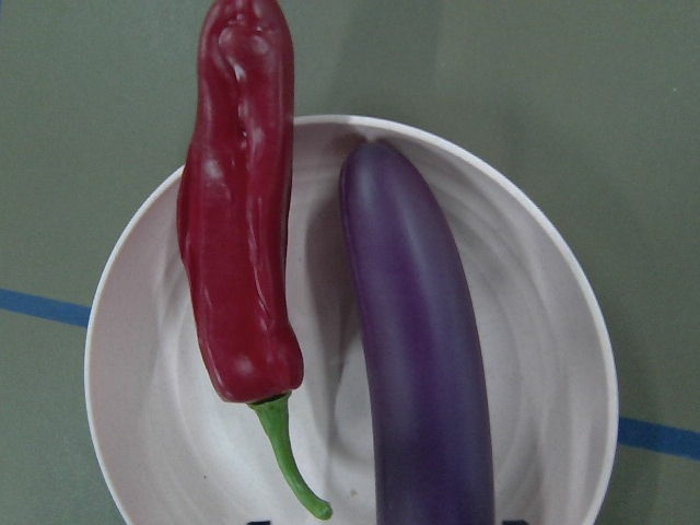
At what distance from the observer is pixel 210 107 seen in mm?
157

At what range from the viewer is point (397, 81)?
20.0 cm

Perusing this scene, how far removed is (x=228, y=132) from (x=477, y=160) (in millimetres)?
80

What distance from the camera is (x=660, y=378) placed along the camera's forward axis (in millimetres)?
180

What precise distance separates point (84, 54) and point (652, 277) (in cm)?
25.9

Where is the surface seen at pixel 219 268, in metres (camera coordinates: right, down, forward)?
(-0.043, 0.001, 0.166)

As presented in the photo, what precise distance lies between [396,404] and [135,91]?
0.592 feet

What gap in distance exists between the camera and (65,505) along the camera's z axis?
0.250 meters

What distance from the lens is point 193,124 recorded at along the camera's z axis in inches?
8.80

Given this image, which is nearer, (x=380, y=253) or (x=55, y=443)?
(x=380, y=253)

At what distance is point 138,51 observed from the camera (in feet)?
0.752

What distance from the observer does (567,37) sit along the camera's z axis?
0.602ft

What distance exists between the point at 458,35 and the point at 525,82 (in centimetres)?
3.1

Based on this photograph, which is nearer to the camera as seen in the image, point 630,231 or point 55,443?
point 630,231

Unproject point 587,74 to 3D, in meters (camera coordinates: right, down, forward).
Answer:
(0.085, -0.068, 0.182)

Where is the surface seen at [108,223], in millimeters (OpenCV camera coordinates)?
(-113, -19, 237)

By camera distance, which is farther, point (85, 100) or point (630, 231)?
point (85, 100)

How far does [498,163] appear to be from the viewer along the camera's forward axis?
0.626 feet

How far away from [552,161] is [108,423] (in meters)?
0.205

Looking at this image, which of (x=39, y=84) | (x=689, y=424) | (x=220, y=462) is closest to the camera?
(x=689, y=424)

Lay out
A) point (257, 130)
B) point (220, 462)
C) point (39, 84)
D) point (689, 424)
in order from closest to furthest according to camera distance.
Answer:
point (257, 130), point (689, 424), point (220, 462), point (39, 84)

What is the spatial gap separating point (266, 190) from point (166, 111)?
97mm

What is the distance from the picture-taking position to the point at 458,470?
0.155 metres
